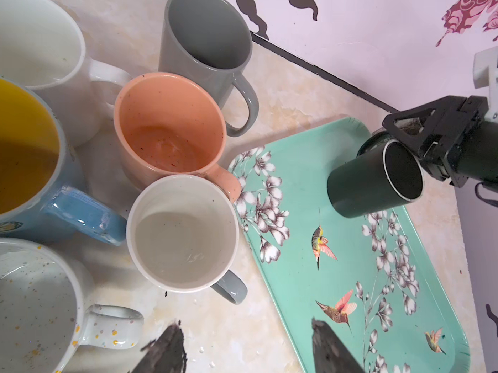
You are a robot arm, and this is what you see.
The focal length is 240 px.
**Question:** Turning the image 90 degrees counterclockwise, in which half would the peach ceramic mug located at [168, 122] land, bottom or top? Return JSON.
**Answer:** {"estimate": "bottom"}

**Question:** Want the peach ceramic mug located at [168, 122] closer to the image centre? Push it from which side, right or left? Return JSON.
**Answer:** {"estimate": "left"}

